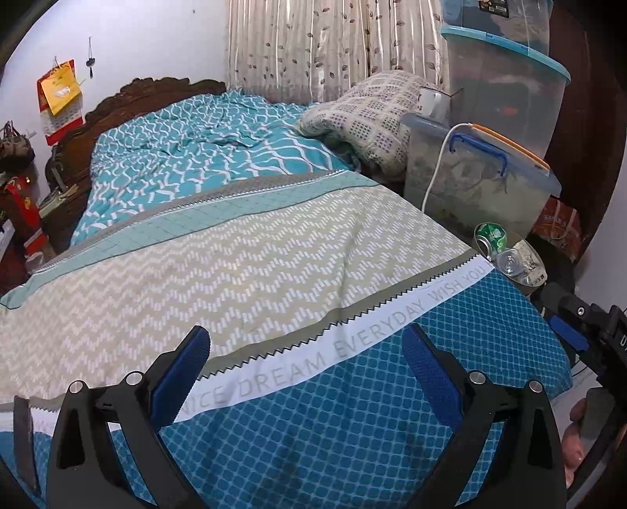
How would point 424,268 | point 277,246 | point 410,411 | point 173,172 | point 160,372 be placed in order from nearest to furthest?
point 160,372 < point 410,411 < point 424,268 < point 277,246 < point 173,172

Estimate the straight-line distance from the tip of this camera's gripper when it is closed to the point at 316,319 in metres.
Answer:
0.158

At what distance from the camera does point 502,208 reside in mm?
449

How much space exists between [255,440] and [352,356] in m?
0.136

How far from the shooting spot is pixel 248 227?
42.9cm

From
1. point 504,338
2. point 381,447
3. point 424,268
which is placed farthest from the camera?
point 424,268

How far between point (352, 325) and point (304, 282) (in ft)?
0.309

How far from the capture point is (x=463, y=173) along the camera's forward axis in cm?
49.1

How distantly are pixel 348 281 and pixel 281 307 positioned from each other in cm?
9.8

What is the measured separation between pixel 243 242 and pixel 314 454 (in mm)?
329

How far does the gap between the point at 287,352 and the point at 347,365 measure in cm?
6.7

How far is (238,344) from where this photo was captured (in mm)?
257

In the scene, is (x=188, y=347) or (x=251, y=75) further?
(x=251, y=75)

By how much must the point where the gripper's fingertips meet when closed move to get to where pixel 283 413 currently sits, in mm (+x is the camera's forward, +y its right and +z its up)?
(68, -24, -109)

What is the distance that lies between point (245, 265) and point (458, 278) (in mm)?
336

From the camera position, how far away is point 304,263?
36.2cm

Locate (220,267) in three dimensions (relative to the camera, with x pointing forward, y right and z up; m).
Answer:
(0.355, -0.136, -0.005)

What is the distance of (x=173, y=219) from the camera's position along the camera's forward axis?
44.6 cm

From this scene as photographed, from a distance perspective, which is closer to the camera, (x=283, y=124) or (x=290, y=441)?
(x=290, y=441)

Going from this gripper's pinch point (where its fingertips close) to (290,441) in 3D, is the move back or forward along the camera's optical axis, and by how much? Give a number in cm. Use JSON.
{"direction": "forward", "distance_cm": 4.7}

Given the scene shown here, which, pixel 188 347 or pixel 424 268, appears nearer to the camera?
pixel 188 347

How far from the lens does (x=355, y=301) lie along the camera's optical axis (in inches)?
11.97

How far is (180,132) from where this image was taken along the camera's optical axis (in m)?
1.240

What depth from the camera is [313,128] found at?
0.740 m

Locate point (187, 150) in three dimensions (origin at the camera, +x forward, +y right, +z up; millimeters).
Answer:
(936, -565, 531)

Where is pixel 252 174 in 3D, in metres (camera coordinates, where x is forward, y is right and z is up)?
(0.621, -0.155, 0.248)

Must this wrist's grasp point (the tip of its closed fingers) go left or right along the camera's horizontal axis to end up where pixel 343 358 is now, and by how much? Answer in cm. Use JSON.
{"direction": "right", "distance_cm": 3.7}
